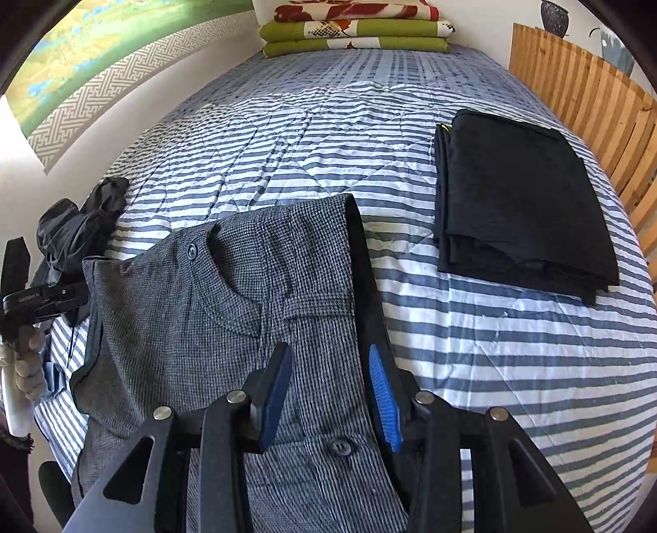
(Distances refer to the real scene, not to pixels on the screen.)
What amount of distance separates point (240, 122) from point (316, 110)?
0.15 meters

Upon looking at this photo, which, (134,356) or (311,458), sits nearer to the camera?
(311,458)

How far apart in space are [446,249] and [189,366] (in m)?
0.23

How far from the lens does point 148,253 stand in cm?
25.1

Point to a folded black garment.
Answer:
(522, 201)

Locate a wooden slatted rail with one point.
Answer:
(582, 94)

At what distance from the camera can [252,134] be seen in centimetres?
36.8

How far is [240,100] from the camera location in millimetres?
506

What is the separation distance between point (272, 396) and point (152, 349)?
0.19 m

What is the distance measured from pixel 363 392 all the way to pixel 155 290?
22.8cm

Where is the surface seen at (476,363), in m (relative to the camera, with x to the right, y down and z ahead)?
(0.111, 0.058, 0.163)

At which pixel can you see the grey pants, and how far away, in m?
(230,294), 0.207 m

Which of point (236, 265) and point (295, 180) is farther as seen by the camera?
point (295, 180)

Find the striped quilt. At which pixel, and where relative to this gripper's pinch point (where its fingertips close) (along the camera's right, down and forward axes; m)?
(513, 349), offset (0.147, 0.014, 0.031)

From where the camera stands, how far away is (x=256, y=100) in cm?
44.6

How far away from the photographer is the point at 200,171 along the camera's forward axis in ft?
1.12

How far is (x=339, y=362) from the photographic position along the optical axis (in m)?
0.17

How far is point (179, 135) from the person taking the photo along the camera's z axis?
463 mm

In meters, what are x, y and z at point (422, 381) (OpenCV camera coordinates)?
(0.067, 0.069, 0.166)

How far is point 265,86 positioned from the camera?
0.53 m
